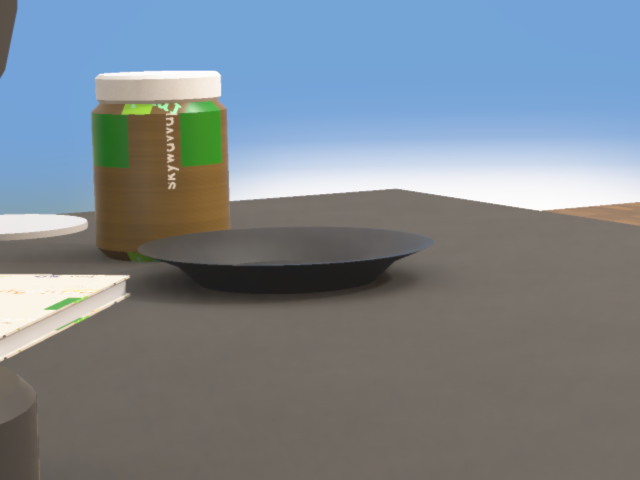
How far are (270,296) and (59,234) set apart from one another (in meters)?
0.280

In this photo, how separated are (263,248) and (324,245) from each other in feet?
0.103

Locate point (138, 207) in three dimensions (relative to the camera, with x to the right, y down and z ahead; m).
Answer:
(-0.095, -0.017, 0.910)

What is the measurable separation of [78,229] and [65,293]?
30.4cm

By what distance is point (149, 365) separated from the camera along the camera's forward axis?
0.644 meters

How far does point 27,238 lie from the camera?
1028 mm

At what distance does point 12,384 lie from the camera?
0.446m

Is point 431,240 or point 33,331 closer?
point 33,331

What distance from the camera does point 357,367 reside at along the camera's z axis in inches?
24.86

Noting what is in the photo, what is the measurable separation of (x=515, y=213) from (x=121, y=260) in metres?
0.290

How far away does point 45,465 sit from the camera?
1.647 feet

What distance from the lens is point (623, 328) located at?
69.7cm

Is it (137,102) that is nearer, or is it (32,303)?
(32,303)

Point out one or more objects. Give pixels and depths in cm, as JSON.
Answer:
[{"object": "jar", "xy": [158, 159], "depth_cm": 90.5}]

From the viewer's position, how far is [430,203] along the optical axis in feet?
3.841

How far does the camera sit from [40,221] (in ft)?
3.549

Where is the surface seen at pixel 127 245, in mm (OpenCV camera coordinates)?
(-101, 3, 915)

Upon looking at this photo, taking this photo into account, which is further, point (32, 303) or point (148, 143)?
point (148, 143)
